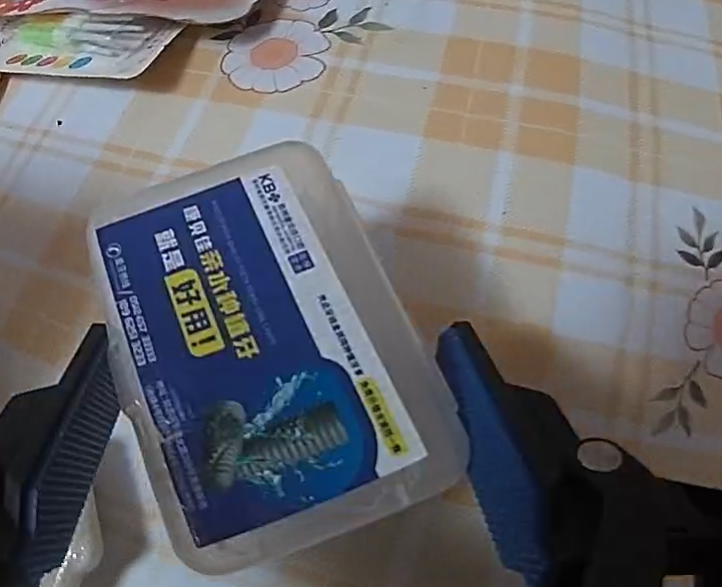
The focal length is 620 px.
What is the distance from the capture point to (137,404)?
0.10 metres

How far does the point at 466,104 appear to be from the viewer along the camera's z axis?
19.5 centimetres

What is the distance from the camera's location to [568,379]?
156 millimetres

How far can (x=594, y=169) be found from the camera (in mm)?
182

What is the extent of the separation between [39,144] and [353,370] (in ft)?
0.53

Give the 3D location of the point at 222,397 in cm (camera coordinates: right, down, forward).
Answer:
(-2.3, 1.8, 10.4)

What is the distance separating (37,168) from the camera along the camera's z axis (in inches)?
7.68

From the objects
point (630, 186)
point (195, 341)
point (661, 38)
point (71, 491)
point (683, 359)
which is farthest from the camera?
point (661, 38)

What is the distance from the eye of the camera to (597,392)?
0.15 metres

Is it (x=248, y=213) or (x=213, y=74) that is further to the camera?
(x=213, y=74)

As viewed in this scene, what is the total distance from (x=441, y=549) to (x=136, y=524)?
7.6 cm

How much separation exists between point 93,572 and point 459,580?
0.299 ft

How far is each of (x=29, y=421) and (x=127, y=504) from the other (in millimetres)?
75

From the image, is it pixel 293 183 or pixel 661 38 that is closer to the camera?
pixel 293 183

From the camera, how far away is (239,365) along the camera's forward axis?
0.11m

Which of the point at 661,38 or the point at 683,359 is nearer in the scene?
the point at 683,359

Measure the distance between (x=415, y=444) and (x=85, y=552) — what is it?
8.9 cm

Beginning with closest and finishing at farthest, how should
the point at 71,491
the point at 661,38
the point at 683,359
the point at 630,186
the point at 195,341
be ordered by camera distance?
the point at 71,491, the point at 195,341, the point at 683,359, the point at 630,186, the point at 661,38

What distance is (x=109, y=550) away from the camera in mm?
142

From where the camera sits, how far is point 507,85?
0.649 feet

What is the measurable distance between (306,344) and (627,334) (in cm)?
9.7

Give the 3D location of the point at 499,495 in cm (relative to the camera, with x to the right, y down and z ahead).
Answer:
(2.2, 3.2, 9.1)

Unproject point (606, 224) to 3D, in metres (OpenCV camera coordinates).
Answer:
(0.073, -0.018, 0.173)
